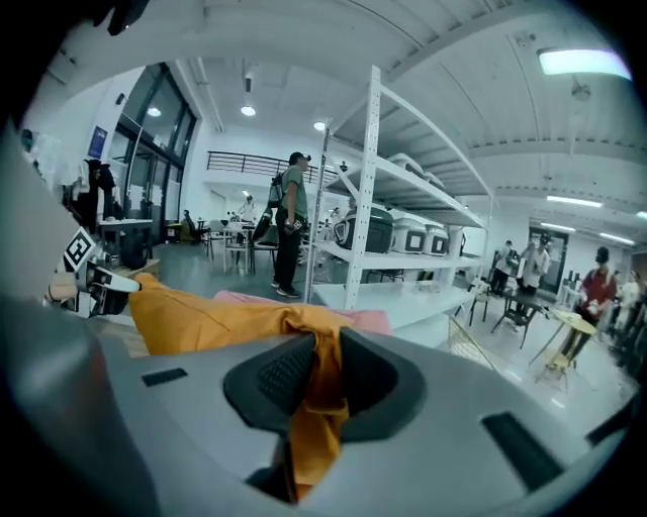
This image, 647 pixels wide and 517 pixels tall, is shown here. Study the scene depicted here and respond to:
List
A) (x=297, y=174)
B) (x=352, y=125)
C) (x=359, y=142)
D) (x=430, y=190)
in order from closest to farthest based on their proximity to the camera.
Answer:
(x=430, y=190) < (x=352, y=125) < (x=359, y=142) < (x=297, y=174)

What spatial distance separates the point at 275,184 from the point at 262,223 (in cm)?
46.3

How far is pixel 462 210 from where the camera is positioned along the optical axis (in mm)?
892

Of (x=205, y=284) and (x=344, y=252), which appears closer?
(x=344, y=252)

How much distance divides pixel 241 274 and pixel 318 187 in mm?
1892

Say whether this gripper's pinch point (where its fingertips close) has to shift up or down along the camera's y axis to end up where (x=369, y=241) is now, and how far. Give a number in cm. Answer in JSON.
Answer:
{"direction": "up", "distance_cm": 12.6}

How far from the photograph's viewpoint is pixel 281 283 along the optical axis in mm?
1748

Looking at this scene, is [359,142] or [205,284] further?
[205,284]

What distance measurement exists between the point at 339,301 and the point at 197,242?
5.05 metres

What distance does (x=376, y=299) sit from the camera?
112.6cm

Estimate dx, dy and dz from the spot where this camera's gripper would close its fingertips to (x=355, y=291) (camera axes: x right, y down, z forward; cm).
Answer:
(12.0, 10.0, 52.1)

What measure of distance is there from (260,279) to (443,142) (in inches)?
98.69

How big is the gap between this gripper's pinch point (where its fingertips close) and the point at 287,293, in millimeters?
1708

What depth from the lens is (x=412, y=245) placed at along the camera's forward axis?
99.3 centimetres

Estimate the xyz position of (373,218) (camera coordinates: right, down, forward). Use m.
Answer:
(0.243, -0.198, 0.792)

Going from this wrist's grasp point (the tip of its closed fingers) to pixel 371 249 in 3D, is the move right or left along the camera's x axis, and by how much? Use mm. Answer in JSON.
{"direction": "right", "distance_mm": 245}

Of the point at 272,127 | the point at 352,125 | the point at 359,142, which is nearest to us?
the point at 352,125

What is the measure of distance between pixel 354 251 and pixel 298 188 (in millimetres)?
1307

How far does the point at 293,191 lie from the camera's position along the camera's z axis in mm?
1491

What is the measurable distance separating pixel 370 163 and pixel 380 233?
393mm

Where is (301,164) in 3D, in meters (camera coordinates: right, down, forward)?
(-0.306, -1.043, 1.576)

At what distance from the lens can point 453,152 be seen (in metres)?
0.83

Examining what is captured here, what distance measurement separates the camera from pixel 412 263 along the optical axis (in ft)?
2.44

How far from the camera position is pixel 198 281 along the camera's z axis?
65.88 inches

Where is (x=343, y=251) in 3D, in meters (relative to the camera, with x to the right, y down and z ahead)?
(0.075, -0.017, 0.770)

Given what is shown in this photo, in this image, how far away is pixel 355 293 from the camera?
24.77 inches

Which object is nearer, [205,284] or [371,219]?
[371,219]
